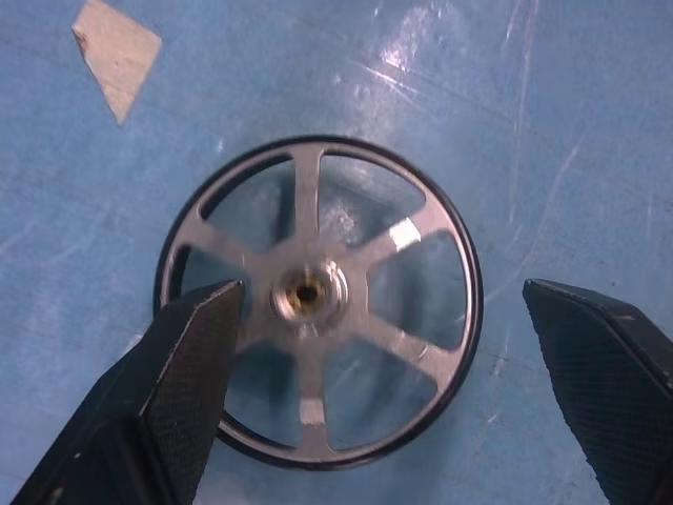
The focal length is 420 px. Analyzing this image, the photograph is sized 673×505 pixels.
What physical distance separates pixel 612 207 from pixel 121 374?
161mm

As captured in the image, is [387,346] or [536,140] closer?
[387,346]

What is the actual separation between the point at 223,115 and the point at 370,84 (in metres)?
0.05

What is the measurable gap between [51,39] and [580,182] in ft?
0.58

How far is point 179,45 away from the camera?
0.12 meters

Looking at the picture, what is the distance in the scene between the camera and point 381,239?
0.348ft

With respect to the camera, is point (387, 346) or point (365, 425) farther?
point (365, 425)

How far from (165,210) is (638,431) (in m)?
0.12

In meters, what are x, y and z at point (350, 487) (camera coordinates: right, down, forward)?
(0.004, 0.073, 0.129)

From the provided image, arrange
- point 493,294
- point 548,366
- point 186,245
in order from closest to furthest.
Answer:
point 548,366 < point 186,245 < point 493,294

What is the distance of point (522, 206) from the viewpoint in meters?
0.14

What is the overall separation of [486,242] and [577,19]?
0.294ft

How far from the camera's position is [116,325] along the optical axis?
0.12m

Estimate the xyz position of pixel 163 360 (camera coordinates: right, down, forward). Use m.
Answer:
(-0.027, 0.016, 0.064)

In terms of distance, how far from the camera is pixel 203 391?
0.247ft

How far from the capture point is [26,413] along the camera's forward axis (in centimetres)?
11.6

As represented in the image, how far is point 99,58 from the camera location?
122 mm

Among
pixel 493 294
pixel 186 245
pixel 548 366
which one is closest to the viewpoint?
pixel 548 366

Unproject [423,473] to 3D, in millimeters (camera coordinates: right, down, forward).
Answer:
(28, 71, 134)

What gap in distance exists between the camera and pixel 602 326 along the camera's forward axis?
0.238 ft

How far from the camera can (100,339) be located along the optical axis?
120 mm

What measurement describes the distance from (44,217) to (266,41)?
8.6 cm

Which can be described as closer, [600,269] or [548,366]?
[548,366]
